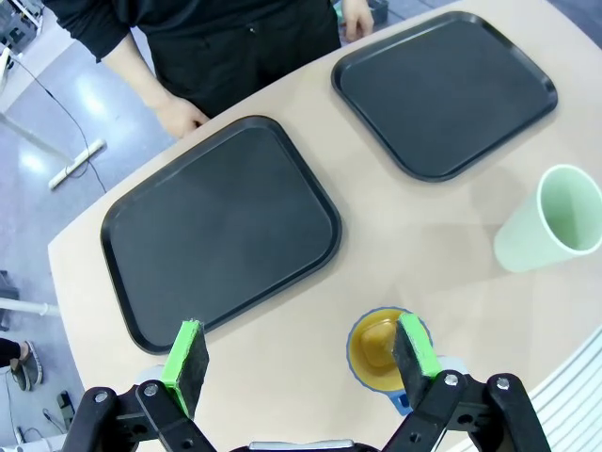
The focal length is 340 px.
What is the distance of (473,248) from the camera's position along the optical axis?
1.324ft

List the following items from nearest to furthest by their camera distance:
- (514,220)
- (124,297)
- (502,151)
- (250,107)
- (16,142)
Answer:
(514,220), (502,151), (124,297), (250,107), (16,142)

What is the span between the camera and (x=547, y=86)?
434mm

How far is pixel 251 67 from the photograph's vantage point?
0.549 metres

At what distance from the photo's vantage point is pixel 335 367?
39.6cm

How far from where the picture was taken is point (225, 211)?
0.478 meters

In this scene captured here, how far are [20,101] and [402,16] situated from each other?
3207 mm

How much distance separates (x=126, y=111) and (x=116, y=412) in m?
2.099

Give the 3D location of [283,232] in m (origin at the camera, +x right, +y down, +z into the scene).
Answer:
(-0.022, 0.000, 0.453)

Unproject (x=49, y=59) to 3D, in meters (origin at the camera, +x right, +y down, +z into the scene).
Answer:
(-2.253, -1.548, 2.172)

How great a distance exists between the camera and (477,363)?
36.4 centimetres

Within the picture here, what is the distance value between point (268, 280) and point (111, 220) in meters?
0.295

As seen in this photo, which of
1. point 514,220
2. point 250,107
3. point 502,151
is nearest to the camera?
point 514,220

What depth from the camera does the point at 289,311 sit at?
42.6cm

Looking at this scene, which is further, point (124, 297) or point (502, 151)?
point (124, 297)

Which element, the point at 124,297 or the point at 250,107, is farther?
the point at 250,107

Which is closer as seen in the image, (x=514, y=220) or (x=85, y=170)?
(x=514, y=220)

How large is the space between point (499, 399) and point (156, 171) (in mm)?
538

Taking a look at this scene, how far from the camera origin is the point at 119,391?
0.435 m

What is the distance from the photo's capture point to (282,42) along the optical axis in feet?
1.769

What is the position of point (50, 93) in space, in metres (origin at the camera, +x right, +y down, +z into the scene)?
(-1.980, -1.097, 2.020)

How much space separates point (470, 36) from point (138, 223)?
0.663 m

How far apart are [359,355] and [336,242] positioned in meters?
0.166
